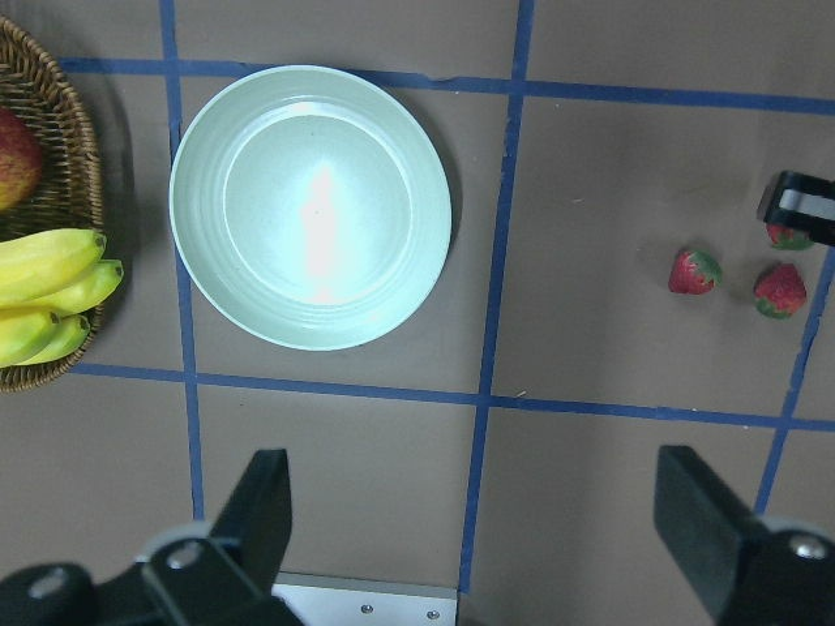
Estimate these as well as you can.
1. In the approach direction, what's the distance between the fingertips and the strawberry at (x=697, y=273)? In m, please. Use a full sentence.
The fingertips would draw even with the strawberry at (x=697, y=273) after a forward move of 0.267 metres.
2. The gripper should point straight at the strawberry at (x=697, y=273). How far must it move in each in-plane direction? In m, please. Use a full sentence.
For a straight-on approach to the strawberry at (x=697, y=273), shift the end effector 0.165 metres right and 0.011 metres up.
